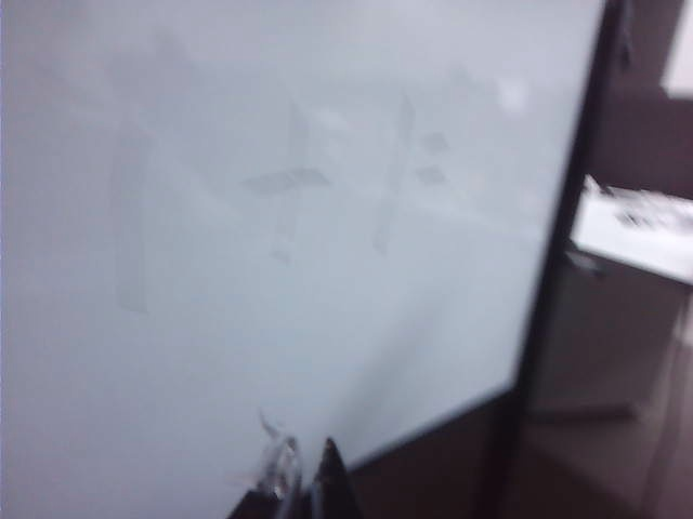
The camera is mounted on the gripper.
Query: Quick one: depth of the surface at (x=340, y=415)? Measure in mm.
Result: Roughly 444 millimetres
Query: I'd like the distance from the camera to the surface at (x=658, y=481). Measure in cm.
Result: Roughly 136.4 centimetres
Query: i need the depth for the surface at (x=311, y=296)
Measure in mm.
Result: Roughly 378 millimetres
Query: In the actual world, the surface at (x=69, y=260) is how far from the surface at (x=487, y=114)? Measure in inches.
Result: Roughly 14.1 inches
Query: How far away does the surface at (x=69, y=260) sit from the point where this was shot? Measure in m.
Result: Roughly 0.261 metres
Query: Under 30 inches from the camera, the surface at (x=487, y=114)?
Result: Yes
